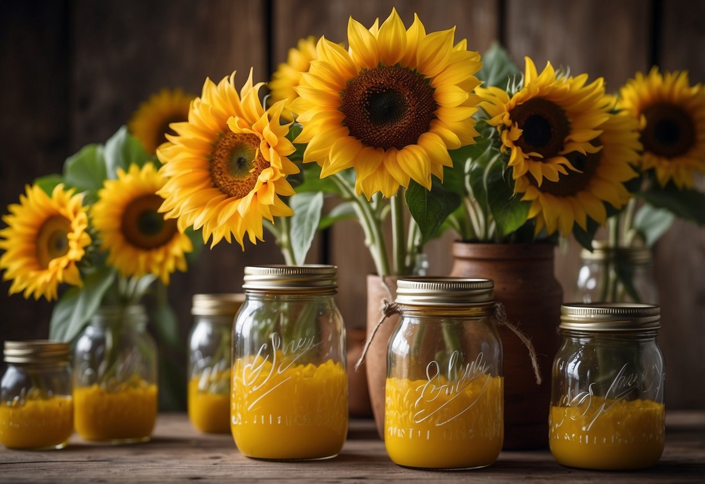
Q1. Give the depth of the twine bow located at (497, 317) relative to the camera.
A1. About 927 mm

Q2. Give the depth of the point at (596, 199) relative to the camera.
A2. About 967 mm

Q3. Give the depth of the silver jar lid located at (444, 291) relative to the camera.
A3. About 897 mm

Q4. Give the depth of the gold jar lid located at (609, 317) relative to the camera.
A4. About 908 mm

